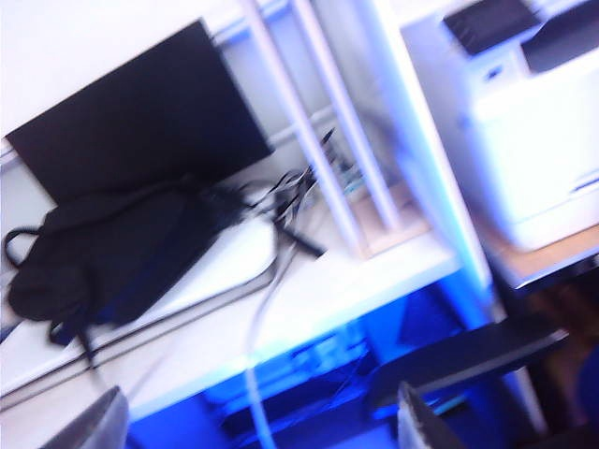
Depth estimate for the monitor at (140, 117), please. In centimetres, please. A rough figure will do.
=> The monitor at (140, 117) sits about 98 cm away.
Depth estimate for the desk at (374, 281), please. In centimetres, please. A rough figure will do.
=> The desk at (374, 281) sits about 64 cm away.
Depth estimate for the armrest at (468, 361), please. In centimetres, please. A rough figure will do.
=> The armrest at (468, 361) sits about 55 cm away.
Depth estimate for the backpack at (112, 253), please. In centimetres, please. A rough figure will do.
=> The backpack at (112, 253) sits about 79 cm away.
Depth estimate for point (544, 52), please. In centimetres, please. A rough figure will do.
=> Point (544, 52) sits about 52 cm away.
